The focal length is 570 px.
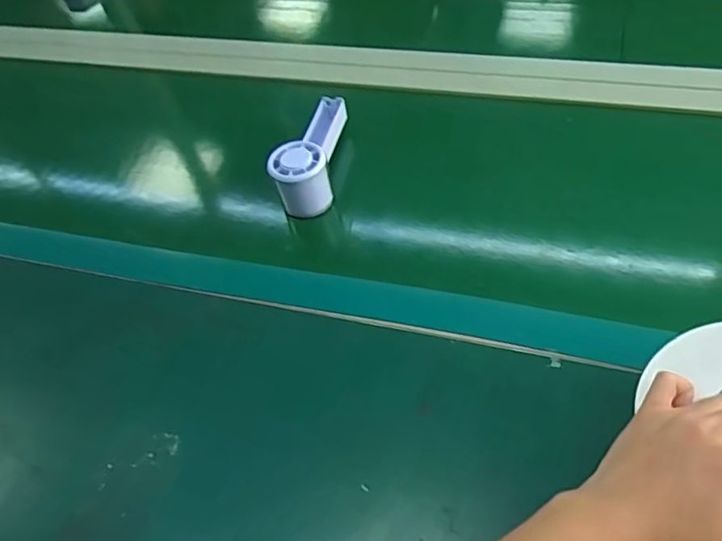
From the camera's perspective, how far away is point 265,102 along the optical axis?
191.4 cm

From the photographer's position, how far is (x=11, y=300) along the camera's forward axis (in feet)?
3.170

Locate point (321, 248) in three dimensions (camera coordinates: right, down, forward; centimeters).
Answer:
(-4.2, -2.5, 62.9)

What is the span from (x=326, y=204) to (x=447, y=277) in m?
0.151

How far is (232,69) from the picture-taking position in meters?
1.672

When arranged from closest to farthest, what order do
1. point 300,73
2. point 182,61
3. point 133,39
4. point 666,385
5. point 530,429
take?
point 666,385, point 530,429, point 133,39, point 182,61, point 300,73

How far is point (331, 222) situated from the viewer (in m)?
0.619

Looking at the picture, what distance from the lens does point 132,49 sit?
1.404 meters

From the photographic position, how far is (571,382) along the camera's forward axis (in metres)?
0.692

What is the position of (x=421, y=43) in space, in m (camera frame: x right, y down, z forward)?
(0.131, -0.485, 1.191)

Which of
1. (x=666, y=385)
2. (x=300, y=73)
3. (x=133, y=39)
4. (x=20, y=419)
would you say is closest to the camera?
(x=666, y=385)

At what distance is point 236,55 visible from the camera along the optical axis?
163.7 centimetres

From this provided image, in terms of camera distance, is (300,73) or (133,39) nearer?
(133,39)

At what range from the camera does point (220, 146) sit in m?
2.017

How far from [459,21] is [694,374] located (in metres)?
0.925

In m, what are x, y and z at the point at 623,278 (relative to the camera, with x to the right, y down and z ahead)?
(0.237, 0.007, 0.493)

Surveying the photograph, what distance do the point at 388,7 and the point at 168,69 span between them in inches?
26.28

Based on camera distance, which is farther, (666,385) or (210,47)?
(210,47)

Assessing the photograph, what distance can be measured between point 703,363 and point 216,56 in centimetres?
151.5

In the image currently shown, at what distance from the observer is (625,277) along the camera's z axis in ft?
1.616

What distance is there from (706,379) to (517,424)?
369 millimetres

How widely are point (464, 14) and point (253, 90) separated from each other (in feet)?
3.062

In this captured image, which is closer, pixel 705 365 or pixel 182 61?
pixel 705 365
